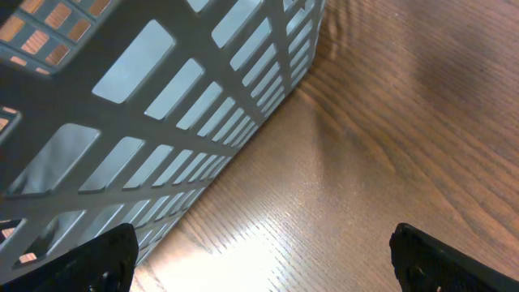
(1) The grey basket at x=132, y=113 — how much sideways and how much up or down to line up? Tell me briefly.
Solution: 4.0cm to the left and 4.5cm up, then it's aligned.
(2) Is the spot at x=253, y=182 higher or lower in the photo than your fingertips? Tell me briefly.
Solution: The spot at x=253, y=182 is higher in the photo.
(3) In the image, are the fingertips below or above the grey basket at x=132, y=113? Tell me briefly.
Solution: In the image, the fingertips are below the grey basket at x=132, y=113.
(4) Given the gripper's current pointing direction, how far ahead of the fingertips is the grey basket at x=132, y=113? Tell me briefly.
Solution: 0.9cm or so.
